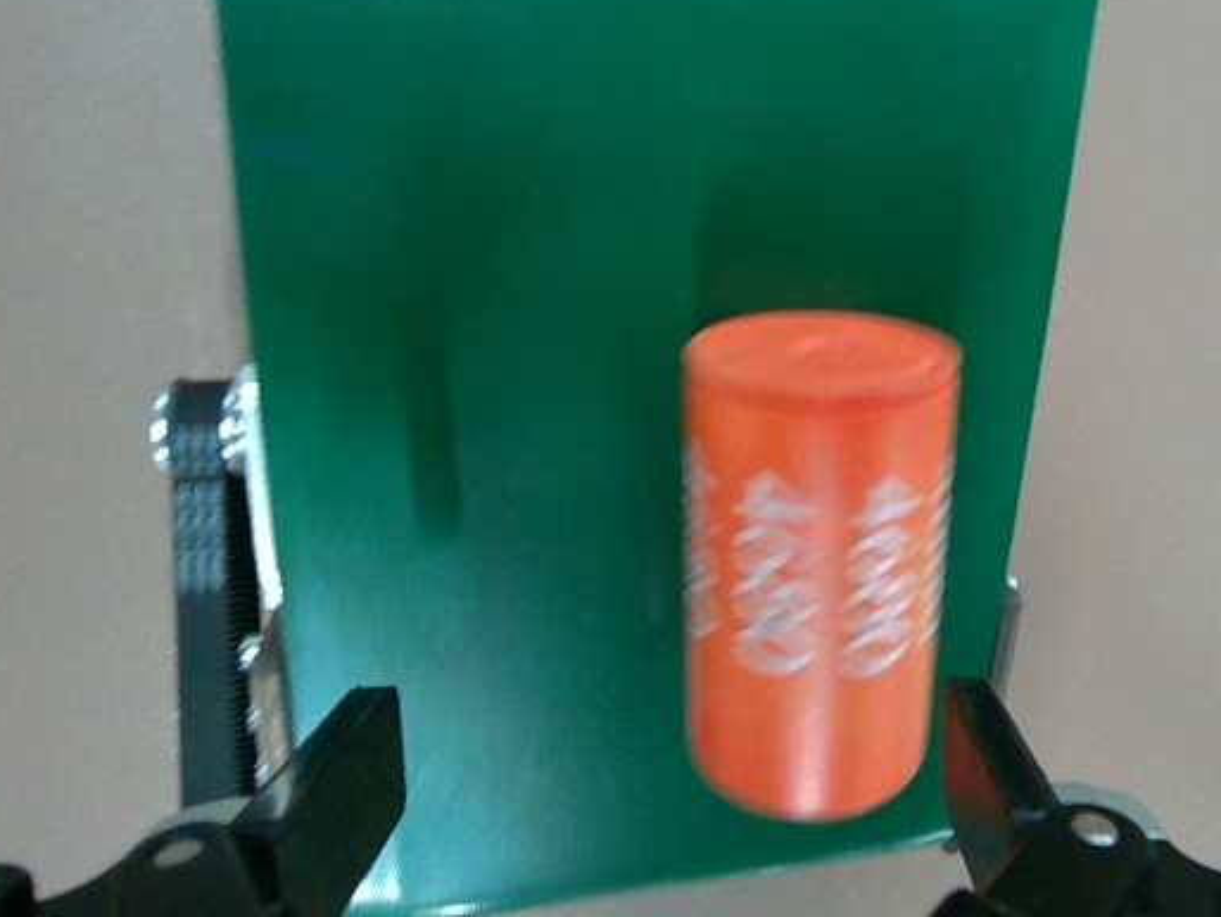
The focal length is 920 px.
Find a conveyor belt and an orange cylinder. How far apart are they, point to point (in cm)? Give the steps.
Conveyor belt: at (564, 131), depth ~ 15.5 cm
Orange cylinder: at (820, 561), depth ~ 14.7 cm
Gap in the image plane ~ 8.2 cm
Depth gap = 15.5 - 14.7 = 0.8 cm
Straight-line distance = sqrt(gap in the image plane**2 + depth gap**2) = sqrt(8.2**2 + 0.8**2) = 8.2 cm
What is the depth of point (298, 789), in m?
0.12
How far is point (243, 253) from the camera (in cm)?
15.0
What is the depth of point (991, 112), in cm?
16.9
